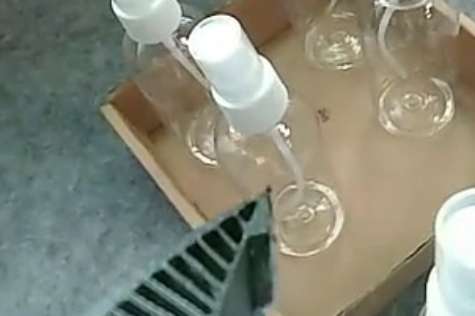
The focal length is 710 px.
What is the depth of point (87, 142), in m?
0.381
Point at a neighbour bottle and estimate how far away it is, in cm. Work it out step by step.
Pixel: (408, 29)
Edges: (359, 9), (439, 6)
Apparent span = sqrt((439 - 359)**2 + (9 - 6)**2) = 80 px
True span ~ 3.1 cm
Distance from the camera = focal length * true span / apparent span = 710 * 3.1 / 80 = 27.5 cm
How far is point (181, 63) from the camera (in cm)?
29.1
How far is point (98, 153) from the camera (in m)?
0.376
